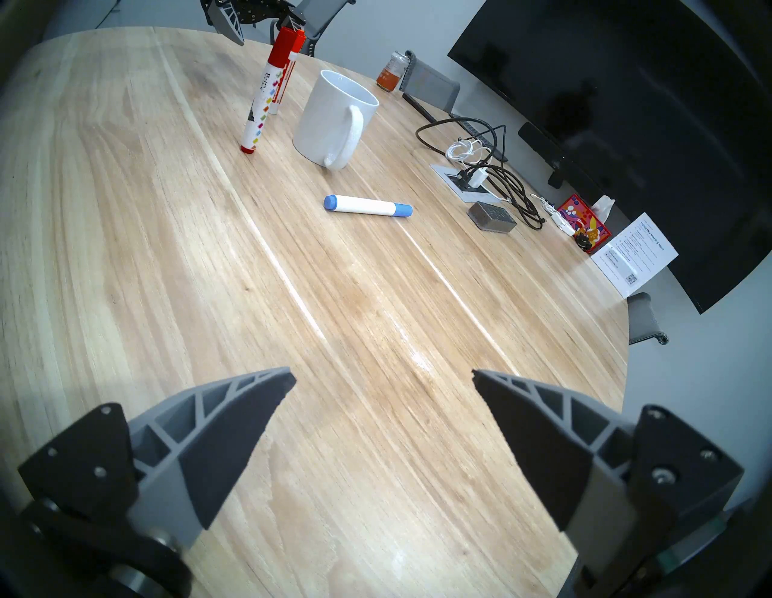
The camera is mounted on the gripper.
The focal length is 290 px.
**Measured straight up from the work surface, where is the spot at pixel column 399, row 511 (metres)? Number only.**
0.000

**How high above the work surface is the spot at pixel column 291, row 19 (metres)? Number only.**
0.118

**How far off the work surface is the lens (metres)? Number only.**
0.186

